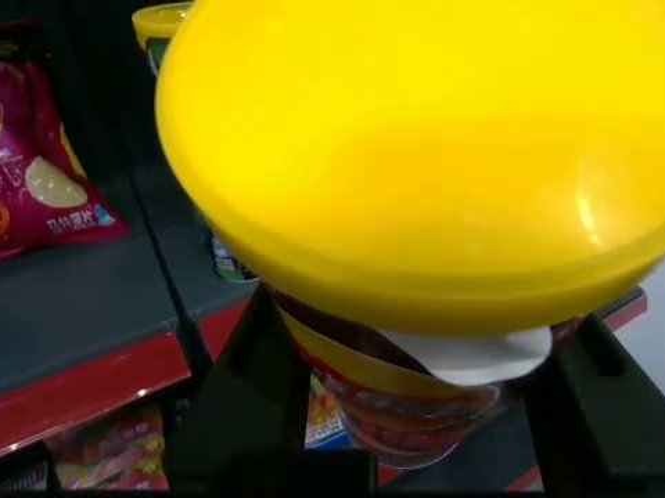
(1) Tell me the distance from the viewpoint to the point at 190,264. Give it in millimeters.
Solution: 408 millimeters
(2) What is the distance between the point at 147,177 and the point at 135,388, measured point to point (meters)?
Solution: 0.288 meters
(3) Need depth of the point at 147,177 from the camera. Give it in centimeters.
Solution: 54.6 centimeters
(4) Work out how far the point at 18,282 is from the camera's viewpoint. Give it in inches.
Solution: 16.1 inches
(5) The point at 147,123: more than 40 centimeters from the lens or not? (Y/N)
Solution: Y
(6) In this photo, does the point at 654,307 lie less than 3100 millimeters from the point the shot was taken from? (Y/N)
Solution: Y
